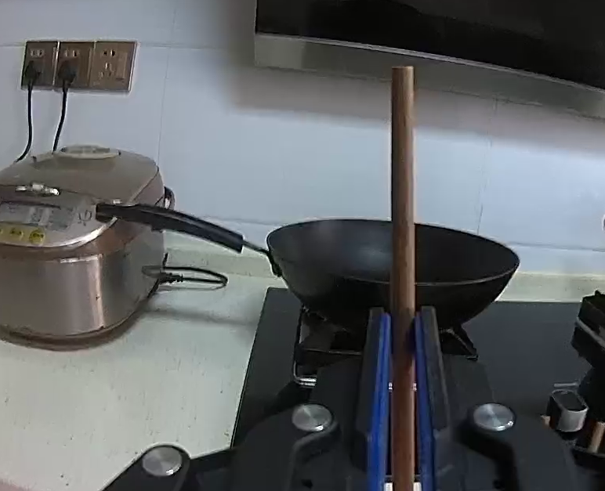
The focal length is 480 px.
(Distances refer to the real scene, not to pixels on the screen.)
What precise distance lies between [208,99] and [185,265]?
29.9cm

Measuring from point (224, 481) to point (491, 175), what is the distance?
860 millimetres

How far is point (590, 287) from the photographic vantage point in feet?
2.811

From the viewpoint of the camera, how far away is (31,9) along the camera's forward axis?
0.778 m

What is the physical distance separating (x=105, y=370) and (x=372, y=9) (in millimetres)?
598

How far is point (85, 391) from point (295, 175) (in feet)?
1.704

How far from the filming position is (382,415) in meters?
0.086

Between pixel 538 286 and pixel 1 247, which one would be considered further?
pixel 538 286

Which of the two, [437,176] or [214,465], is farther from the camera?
[437,176]

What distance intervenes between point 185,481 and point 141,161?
69.6cm

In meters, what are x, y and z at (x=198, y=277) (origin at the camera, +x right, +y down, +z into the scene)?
(-0.185, 0.058, 0.843)

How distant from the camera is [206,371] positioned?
55.7 cm

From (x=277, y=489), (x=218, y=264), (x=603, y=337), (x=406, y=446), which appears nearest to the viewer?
(x=277, y=489)

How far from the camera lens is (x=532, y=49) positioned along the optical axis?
64.3 centimetres

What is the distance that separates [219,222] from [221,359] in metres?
0.342

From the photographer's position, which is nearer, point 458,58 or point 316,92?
point 458,58

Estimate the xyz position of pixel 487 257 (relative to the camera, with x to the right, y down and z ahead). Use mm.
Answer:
(243, 18, 609)

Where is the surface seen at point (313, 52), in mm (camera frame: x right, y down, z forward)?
(9, -295, 702)

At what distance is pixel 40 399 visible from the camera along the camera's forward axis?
0.451 m

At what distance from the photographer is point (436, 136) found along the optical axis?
2.702 ft

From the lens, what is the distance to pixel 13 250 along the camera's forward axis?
1.606 ft

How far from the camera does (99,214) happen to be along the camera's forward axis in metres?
0.530

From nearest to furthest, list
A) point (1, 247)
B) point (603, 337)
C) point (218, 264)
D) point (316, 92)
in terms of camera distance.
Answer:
1. point (1, 247)
2. point (603, 337)
3. point (316, 92)
4. point (218, 264)
